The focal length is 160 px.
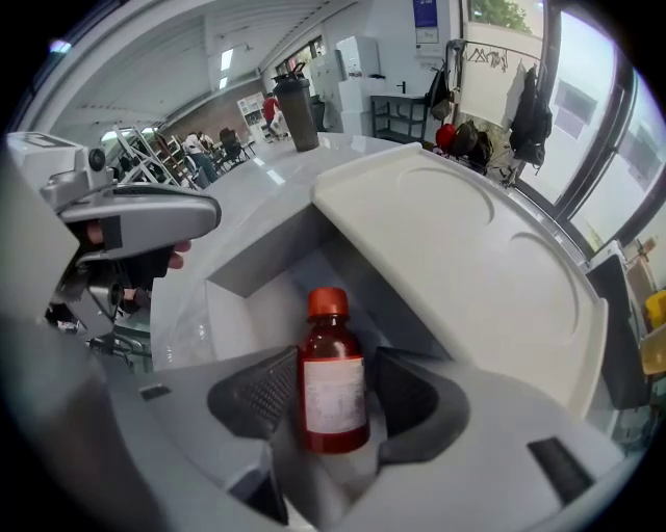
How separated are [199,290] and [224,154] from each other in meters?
4.845

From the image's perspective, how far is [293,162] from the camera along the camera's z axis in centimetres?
33.8

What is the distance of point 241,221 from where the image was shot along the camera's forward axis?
245 mm

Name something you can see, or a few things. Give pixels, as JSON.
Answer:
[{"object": "small brown bottle", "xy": [333, 384]}]

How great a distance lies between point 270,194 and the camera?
0.897 feet

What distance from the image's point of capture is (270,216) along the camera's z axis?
23.6 cm

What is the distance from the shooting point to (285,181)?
290mm

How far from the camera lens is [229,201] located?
0.303 metres

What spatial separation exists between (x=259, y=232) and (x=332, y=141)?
1.224 feet

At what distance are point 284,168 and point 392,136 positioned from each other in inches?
98.22

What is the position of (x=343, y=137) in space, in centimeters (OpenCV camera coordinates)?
(2.7, -40.5, 39.6)

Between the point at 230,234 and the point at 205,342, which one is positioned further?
the point at 230,234

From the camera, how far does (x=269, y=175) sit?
327mm

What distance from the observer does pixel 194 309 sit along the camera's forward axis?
0.167m

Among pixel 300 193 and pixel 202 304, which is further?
pixel 300 193

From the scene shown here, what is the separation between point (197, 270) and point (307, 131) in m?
0.409

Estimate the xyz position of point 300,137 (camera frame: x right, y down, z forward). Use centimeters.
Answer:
(-9.3, -35.1, 33.8)

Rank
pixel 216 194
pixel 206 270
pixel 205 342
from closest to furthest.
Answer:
pixel 205 342
pixel 206 270
pixel 216 194
